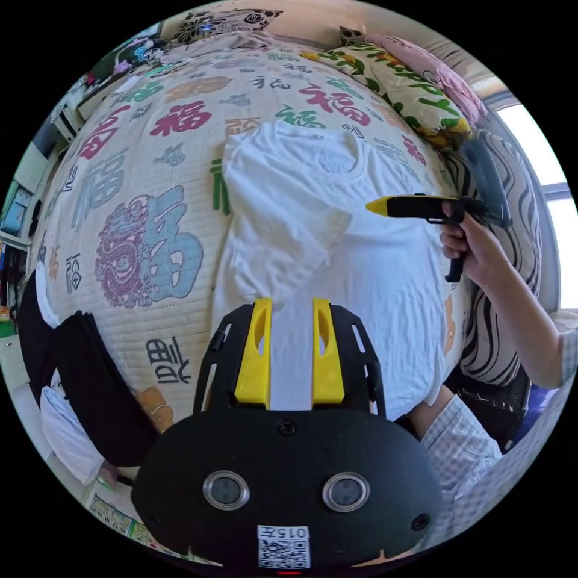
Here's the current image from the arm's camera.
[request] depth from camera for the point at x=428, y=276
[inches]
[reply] about 14.1 in
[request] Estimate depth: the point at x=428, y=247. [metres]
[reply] about 0.360 m
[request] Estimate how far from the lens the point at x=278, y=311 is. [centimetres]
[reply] about 25.6 cm
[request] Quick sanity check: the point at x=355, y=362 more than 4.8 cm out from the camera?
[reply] yes
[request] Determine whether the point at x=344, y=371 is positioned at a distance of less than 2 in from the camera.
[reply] no
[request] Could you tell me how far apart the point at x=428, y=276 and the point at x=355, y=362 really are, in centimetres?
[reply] about 44.2 cm
